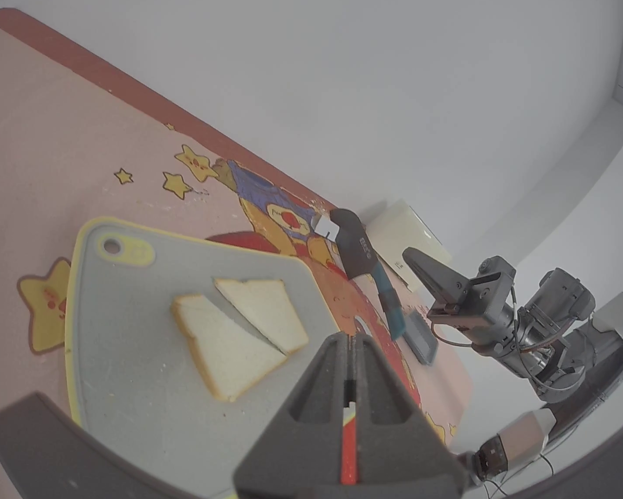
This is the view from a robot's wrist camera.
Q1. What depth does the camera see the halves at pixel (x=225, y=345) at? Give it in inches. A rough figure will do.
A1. Approx. 7 inches

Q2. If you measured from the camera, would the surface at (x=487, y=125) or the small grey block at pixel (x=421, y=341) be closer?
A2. The small grey block at pixel (x=421, y=341)

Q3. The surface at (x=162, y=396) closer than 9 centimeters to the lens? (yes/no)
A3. No

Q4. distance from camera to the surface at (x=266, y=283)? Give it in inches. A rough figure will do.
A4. Approx. 10 inches

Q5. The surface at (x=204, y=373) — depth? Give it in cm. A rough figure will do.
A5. Approx. 15 centimeters

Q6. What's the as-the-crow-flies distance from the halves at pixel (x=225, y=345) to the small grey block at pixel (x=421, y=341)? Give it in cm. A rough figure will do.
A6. Approx. 43 centimeters

